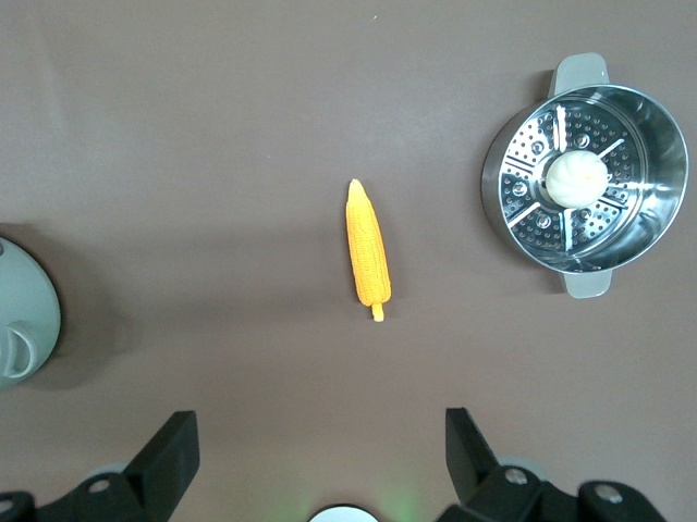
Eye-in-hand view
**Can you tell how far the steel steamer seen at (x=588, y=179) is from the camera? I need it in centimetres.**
approx. 55.4 cm

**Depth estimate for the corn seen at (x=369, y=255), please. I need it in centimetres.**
approx. 59.0 cm

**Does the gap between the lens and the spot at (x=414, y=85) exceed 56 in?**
no

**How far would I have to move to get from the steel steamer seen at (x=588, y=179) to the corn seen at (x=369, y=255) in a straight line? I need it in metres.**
approx. 0.307 m

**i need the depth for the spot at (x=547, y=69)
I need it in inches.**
approx. 22.4 in

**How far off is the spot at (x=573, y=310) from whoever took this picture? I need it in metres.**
approx. 0.639 m

